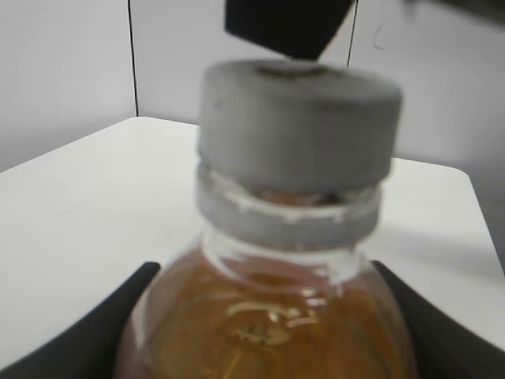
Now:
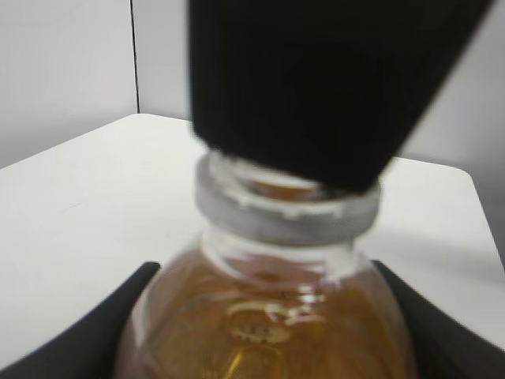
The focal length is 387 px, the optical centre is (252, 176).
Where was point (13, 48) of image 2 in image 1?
[14, 52]
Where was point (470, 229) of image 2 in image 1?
[468, 228]
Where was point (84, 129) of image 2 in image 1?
[85, 132]
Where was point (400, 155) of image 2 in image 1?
[398, 155]
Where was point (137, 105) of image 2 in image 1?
[136, 107]
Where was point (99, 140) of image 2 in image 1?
[99, 142]
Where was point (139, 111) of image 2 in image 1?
[138, 113]
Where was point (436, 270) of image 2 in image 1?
[435, 268]
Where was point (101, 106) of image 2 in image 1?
[101, 109]
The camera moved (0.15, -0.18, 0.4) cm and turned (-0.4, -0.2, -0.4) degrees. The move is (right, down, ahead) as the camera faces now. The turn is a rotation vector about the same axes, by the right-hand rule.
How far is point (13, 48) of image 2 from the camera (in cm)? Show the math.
Match in image 1: (14, 52)
Lens distortion: small
Corrected for the turn = (14, 52) rotated by (0.4, 0.2, 0.4) degrees = (16, 48)
Parallax in x = 16 − 13 = 3 px, too small to triangulate
Estimated depth ≈ 49.2 cm
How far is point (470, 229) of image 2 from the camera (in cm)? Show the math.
Match in image 1: (468, 228)
Lens distortion: small
Corrected for the turn = (468, 228) rotated by (0.4, 0.2, 0.4) degrees = (469, 227)
Parallax in y = 227 − 229 = -2 px, too small to triangulate
Estimated depth ≈ 39.2 cm
